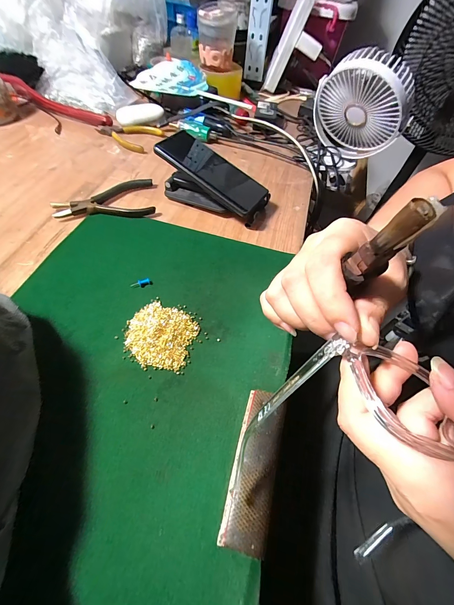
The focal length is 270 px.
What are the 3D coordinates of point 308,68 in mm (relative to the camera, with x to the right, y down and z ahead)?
(195, -560, 650)

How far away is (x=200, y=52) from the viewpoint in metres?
0.59

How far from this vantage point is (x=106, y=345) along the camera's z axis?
28.4cm

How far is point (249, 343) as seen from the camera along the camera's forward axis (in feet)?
0.96

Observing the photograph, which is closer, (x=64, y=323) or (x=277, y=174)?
(x=64, y=323)

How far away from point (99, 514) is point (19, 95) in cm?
76.2

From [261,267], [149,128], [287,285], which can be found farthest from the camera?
[149,128]

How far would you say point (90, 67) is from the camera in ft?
1.84

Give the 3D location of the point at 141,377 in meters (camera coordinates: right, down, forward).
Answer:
(-0.084, 0.073, 0.267)

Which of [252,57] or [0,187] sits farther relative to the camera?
[252,57]

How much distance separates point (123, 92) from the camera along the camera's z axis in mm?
538

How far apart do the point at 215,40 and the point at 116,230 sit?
0.50 metres

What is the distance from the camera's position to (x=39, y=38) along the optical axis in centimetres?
56.2

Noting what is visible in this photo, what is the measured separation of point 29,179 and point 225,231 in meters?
0.32

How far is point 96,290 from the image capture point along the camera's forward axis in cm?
32.0

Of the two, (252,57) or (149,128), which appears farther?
(252,57)

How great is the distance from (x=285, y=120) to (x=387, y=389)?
2.161 ft

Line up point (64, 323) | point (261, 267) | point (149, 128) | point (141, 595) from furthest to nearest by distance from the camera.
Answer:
point (149, 128)
point (261, 267)
point (64, 323)
point (141, 595)

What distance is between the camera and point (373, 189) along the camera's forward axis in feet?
3.99

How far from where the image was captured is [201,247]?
0.37 m

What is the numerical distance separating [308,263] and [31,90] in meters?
0.70

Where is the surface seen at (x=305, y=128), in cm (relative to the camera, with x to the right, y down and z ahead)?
(16.8, -37.4, 58.6)

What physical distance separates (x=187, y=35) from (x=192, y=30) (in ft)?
0.06
